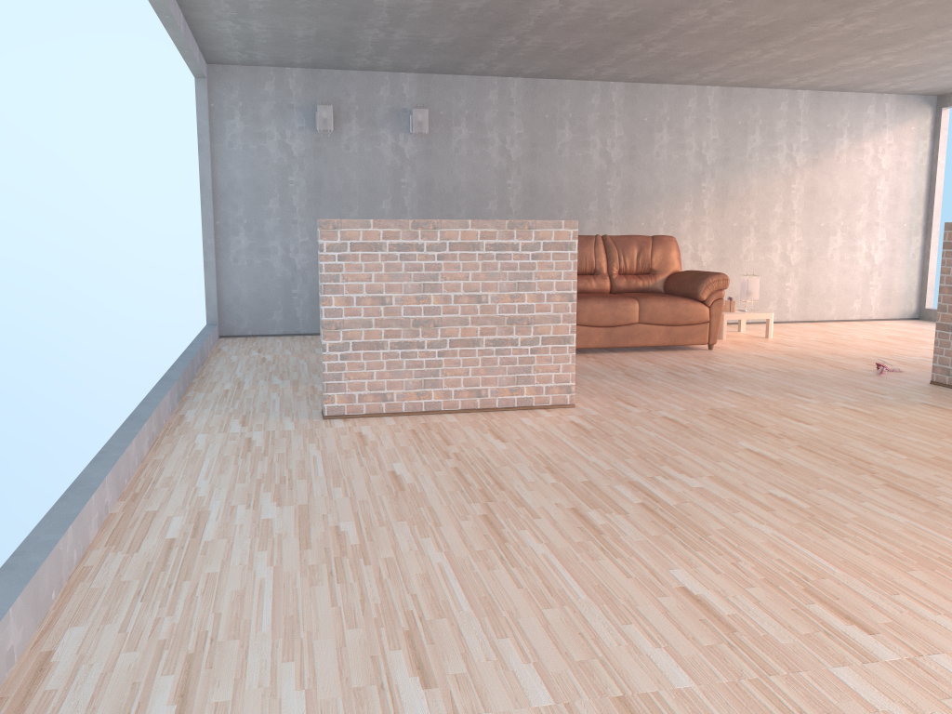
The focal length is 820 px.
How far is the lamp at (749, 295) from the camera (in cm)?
791.8
